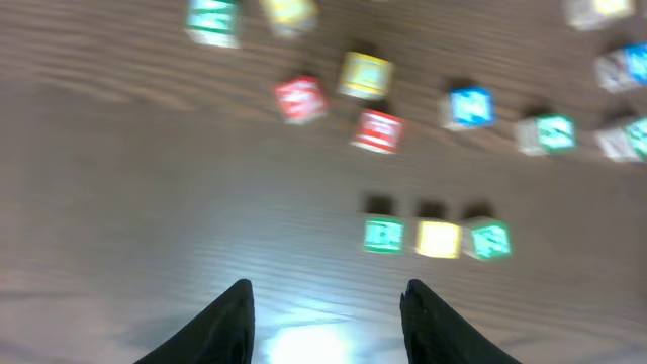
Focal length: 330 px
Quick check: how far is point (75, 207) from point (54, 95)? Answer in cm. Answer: 10.3 cm
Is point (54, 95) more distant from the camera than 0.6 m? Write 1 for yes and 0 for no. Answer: 0
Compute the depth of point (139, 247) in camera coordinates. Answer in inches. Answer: 11.9 in
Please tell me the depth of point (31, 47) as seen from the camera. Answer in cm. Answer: 29.1 cm
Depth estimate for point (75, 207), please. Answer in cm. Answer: 29.8 cm
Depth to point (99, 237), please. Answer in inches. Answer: 11.8 in
